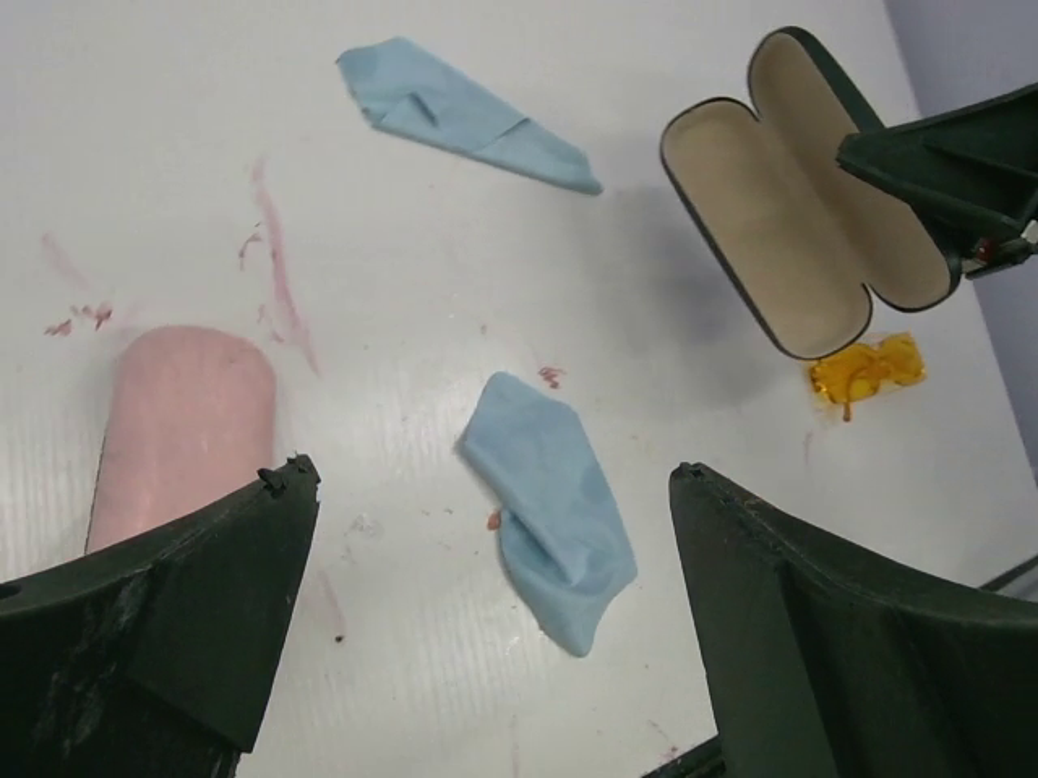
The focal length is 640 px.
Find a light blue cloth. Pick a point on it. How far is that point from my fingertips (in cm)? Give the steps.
Where the fingertips would meet: pixel (495, 477), depth ≈ 14.9 cm
Light blue cloth: pixel (409, 93), depth ≈ 37.0 cm
Forward = object depth - fingertip depth = 37.0 - 14.9 = 22.1 cm
Right of the fingertips ≈ -6.0 cm
Down from the fingertips ≈ -19.7 cm
Total distance = √(forward² + right² + down²) = √(22.1² + (-6.0)² + (-19.7)²) = 30.2 cm
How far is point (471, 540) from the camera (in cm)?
33.4
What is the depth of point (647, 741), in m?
0.36
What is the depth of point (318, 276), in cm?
32.4
